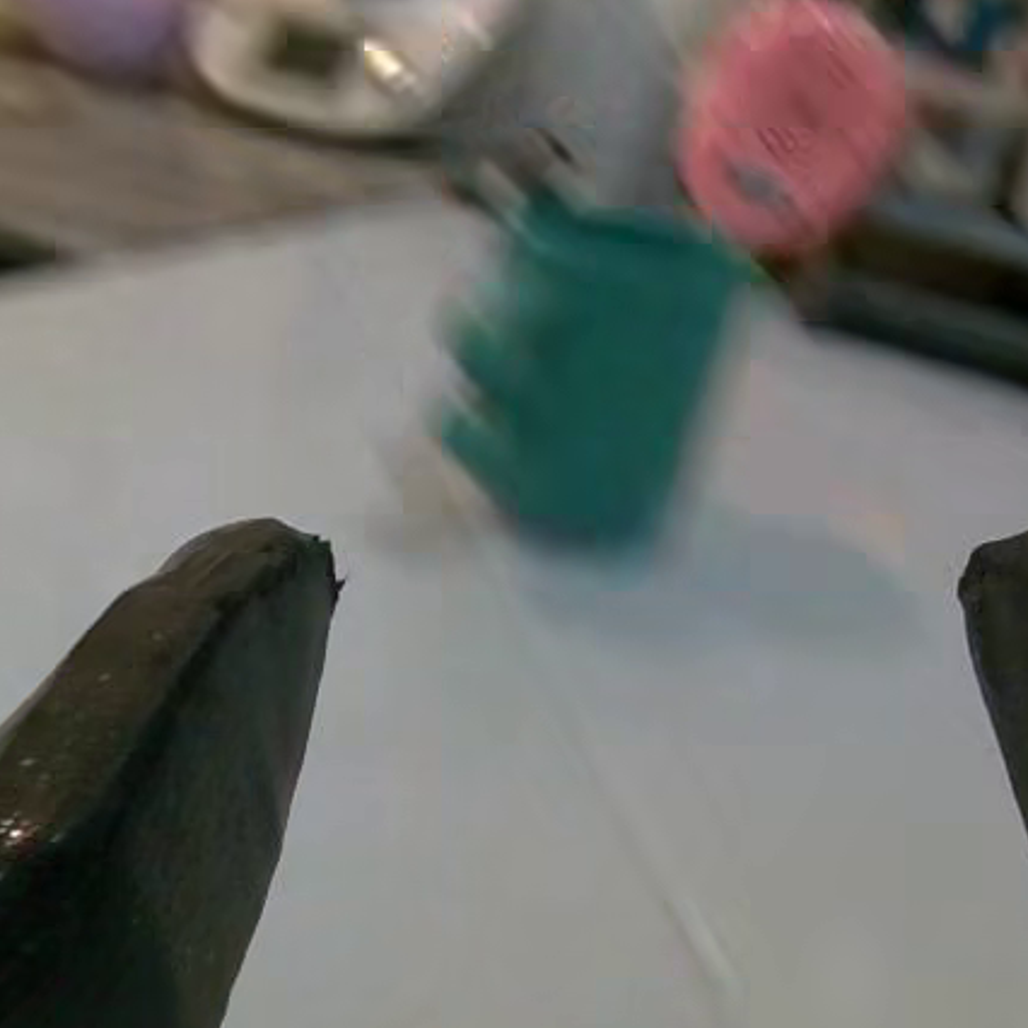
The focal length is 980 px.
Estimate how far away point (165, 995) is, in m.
0.065
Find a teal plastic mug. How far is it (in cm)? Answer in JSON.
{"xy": [587, 346], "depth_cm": 26.0}
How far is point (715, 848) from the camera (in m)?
0.218
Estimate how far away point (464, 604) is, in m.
0.280
